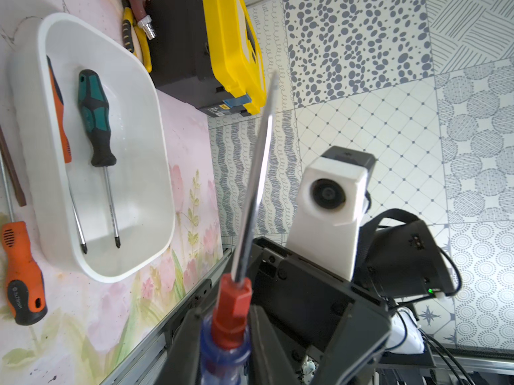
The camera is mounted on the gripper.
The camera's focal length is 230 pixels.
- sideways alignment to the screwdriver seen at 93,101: Left 15 centimetres.
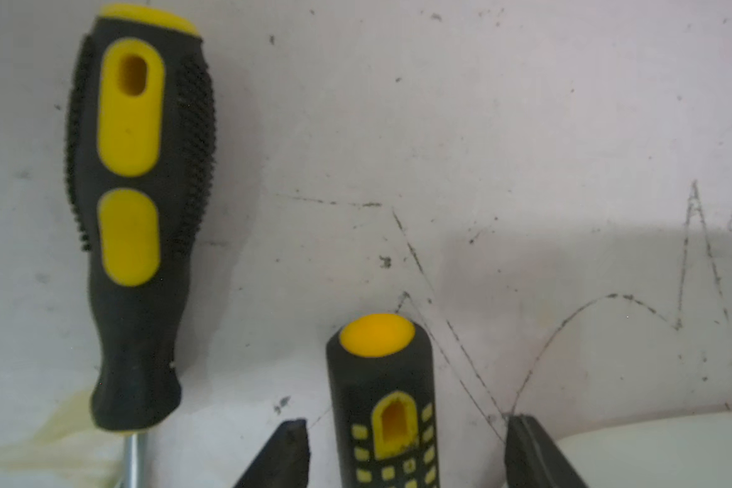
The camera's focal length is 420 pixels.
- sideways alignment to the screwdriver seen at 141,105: Left 5 centimetres.
